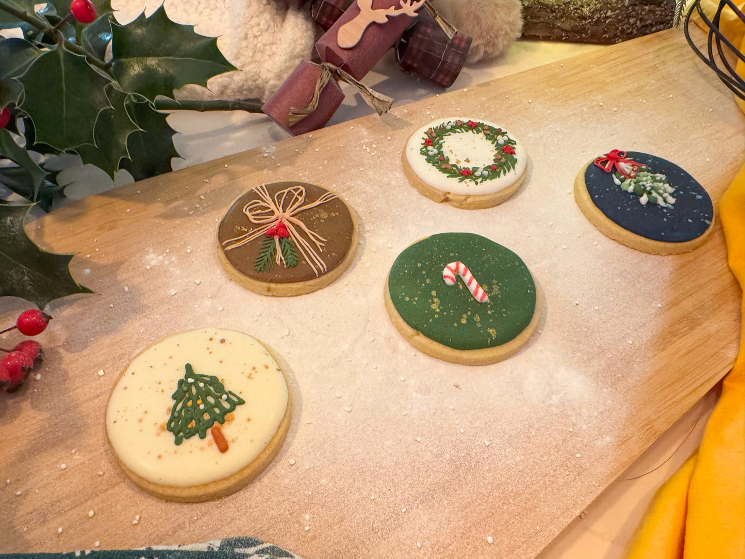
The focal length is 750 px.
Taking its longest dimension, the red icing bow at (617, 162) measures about 25 mm.
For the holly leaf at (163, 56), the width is 43 mm.
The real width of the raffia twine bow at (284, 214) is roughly 39 mm.
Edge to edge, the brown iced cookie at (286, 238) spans 66 mm.
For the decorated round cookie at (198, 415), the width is 68 mm.
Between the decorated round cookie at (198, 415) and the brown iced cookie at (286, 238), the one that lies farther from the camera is the brown iced cookie.
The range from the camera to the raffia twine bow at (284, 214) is 362 mm.
